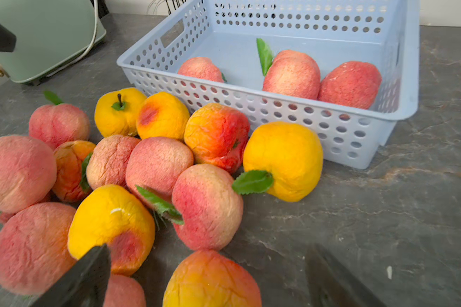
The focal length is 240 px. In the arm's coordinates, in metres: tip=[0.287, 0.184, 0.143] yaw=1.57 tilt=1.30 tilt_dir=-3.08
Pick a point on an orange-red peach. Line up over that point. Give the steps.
Orange-red peach: pixel (212, 295)
Spot straight below the gripper: (235, 303)
Error right in the picture ≈ -0.013 m
Error up in the picture ≈ 0.003 m
Picture right, in the arm's axes = (cos(yaw), sin(yaw)) = (cos(1.57), sin(1.57)) = (0.001, 1.000)
Picture up, in the arm's axes = (-sin(yaw), cos(yaw)) = (-1.000, 0.001)
Move = error right · picture right + error up · picture up = -0.013 · (0.001, 1.000) + 0.003 · (-1.000, 0.001) = (-0.003, -0.013) m
Goal = tip + move = (0.287, 0.184) + (-0.003, -0.013) = (0.284, 0.171) m
Length of the move = √((-0.003)² + (-0.013)²) = 0.013 m
Lined up to begin with (within 0.02 m)? 0.013 < 0.02, so yes
